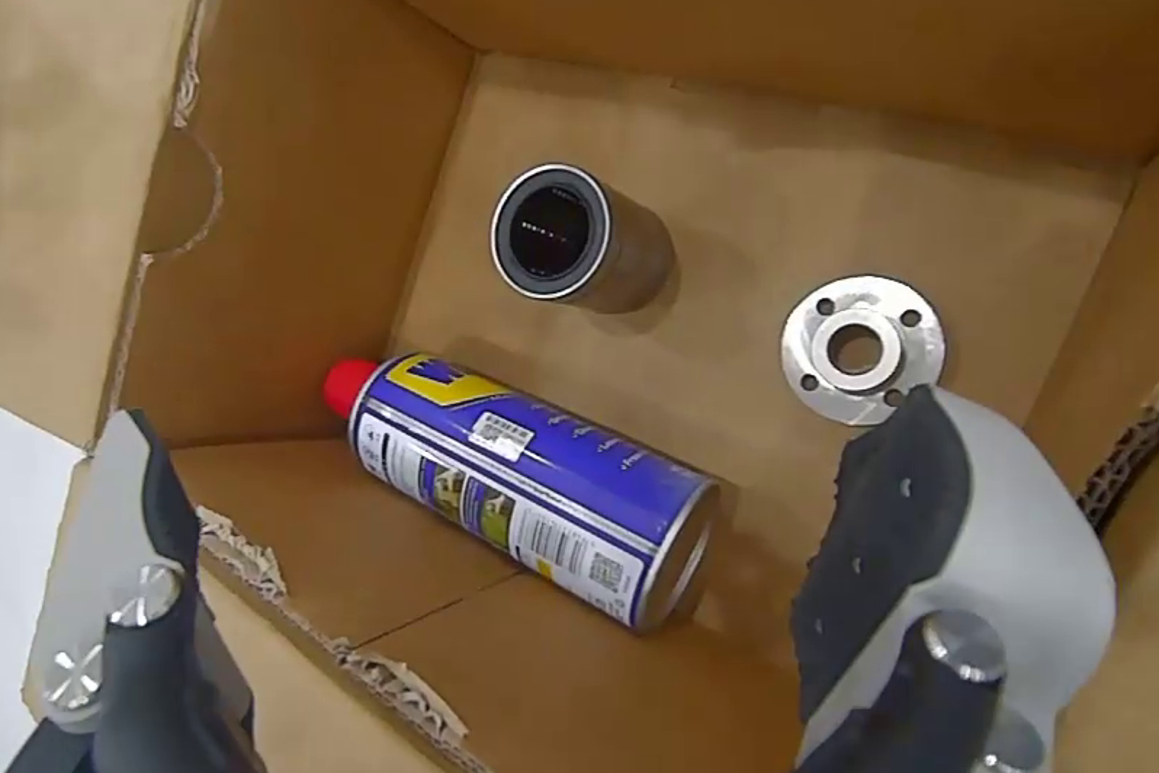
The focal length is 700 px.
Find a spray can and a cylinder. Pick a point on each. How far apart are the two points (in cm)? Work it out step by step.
Spray can: at (571, 500), depth ≈ 26.3 cm
Cylinder: at (571, 239), depth ≈ 27.8 cm
Offset in the image plane ≈ 10.2 cm
Depth offset = 27.8 − 26.3 = 1.5 cm
Distance = √(offset in the image plane² + depth offset²) = √(10.2² + 1.5²) = 10.3 cm
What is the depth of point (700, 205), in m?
0.300
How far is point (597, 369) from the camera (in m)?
0.327
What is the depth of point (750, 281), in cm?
28.9
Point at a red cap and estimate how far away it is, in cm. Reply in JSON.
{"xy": [344, 382], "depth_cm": 34.8}
